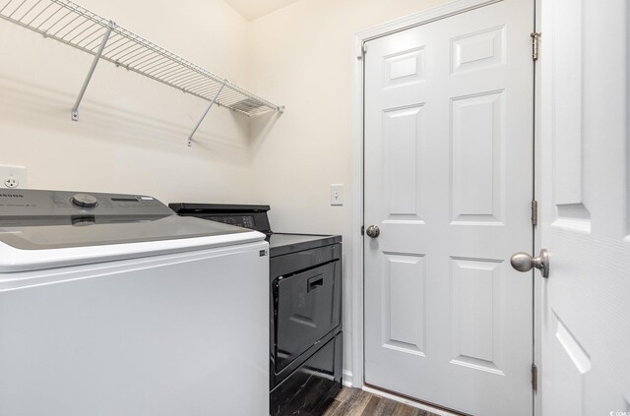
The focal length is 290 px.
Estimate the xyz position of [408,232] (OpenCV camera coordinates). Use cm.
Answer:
(52, 14, 166)

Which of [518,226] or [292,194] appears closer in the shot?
[518,226]

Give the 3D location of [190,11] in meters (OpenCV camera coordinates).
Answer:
(-0.75, -1.18, 1.77)

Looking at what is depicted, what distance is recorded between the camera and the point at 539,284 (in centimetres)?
133

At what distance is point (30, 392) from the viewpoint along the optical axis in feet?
1.60

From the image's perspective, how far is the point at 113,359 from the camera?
23.4 inches

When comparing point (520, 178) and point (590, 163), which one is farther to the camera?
point (520, 178)

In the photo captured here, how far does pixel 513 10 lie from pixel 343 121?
97 cm

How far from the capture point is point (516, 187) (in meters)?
1.40

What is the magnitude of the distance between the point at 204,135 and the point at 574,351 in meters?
1.92

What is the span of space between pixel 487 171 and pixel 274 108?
138 cm

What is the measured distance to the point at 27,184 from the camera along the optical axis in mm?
1129

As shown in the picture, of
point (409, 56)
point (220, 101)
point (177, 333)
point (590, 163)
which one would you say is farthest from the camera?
point (220, 101)

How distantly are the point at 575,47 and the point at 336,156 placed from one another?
137 centimetres

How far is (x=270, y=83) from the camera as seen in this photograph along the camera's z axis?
2.13 metres

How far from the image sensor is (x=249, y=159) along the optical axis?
2.22 metres

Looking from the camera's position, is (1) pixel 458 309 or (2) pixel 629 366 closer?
(2) pixel 629 366

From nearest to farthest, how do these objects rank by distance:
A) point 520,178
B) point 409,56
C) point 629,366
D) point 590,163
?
1. point 629,366
2. point 590,163
3. point 520,178
4. point 409,56

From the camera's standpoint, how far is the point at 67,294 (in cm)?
54

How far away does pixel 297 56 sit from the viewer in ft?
6.61

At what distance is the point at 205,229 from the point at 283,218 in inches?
43.1

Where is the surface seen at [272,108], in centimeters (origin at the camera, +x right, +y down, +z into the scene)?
(-30, -69, 206)

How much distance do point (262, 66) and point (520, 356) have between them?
234 cm
